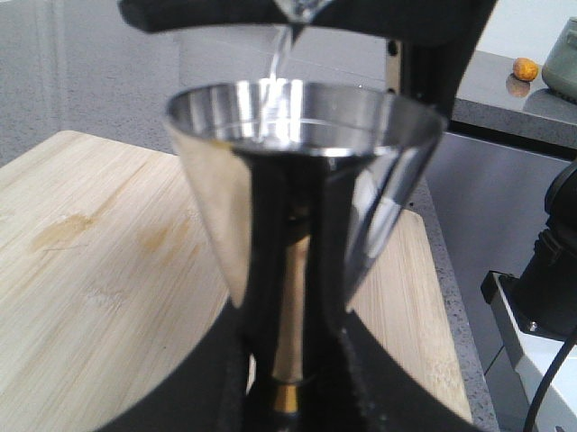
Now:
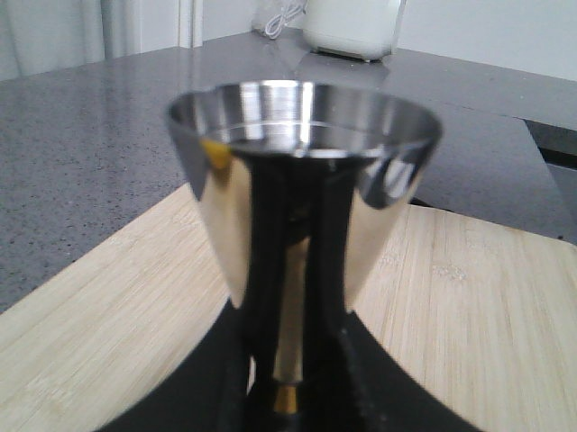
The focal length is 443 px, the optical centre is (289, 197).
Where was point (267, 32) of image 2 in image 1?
out of view
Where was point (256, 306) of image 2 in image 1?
on the gripper
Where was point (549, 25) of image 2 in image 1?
out of view
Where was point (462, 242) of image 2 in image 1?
hidden
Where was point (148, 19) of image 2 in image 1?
out of view
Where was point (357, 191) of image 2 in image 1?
moved
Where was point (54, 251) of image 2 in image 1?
out of view
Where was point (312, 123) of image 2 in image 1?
moved
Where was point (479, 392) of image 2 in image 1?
hidden
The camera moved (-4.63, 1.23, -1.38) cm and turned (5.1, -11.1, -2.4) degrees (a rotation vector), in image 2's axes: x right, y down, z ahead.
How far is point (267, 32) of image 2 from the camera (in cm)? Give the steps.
Match in image 1: out of view, so can't triangulate
Depth ≈ 107.4 cm
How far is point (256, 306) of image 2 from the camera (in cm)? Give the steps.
Match in image 1: it moves with the camera, so can't triangulate
Depth ≈ 7.5 cm
